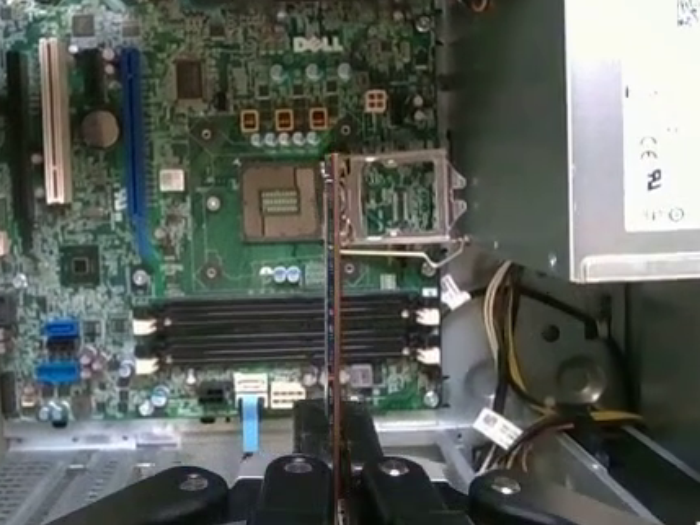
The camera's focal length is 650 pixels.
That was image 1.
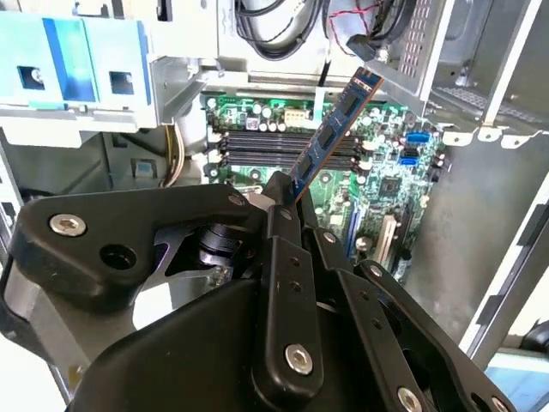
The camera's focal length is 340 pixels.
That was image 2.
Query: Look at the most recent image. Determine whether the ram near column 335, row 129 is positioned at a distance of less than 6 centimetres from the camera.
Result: no
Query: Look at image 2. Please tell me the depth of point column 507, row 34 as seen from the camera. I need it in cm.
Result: I'd estimate 27.3 centimetres.
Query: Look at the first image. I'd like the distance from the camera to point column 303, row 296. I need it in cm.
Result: Around 34.8 centimetres.
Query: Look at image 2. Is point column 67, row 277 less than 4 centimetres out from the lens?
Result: no
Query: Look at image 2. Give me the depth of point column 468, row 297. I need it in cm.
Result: Its depth is about 30.6 centimetres.
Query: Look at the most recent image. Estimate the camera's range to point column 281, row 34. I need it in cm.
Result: Point column 281, row 34 sits about 30.2 centimetres away.
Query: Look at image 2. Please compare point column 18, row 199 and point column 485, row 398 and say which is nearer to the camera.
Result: Point column 485, row 398 is in front.
